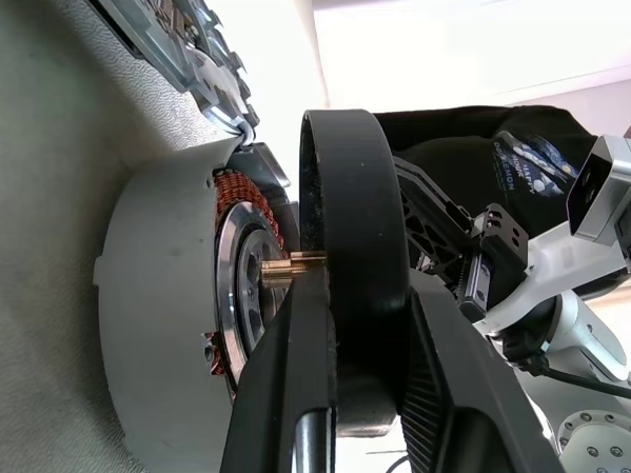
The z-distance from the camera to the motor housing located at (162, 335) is 8.4 cm.
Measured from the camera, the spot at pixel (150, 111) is 12.1 cm away.
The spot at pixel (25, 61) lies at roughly 7.8 cm from the camera.
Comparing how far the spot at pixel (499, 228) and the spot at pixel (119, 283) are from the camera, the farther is the spot at pixel (499, 228).
